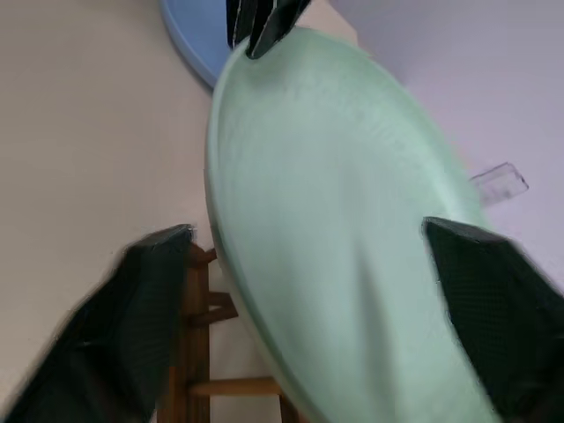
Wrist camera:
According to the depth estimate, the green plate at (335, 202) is 16.1 cm from the camera.
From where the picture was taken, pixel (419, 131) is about 21.6 cm away.
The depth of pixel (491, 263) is 7.1 cm.
